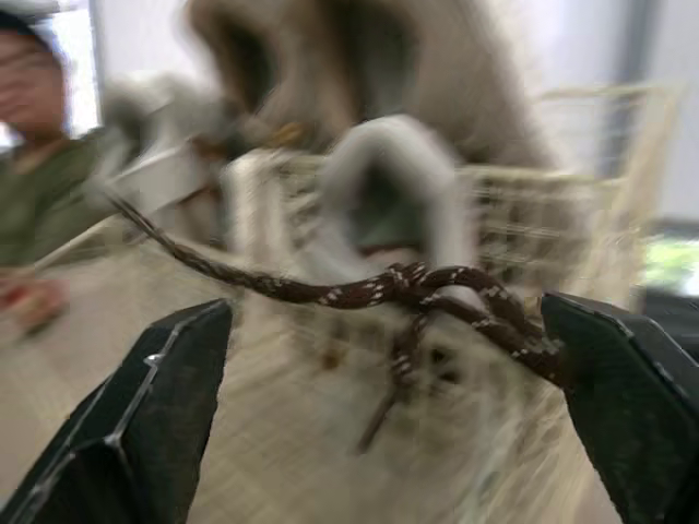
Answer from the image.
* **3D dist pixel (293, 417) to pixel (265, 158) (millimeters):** 158
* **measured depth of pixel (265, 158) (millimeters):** 231
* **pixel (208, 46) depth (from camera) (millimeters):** 234
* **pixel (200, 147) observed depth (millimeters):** 222
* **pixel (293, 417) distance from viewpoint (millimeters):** 269
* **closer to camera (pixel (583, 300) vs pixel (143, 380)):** pixel (143, 380)
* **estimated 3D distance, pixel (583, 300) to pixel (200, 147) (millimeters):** 197
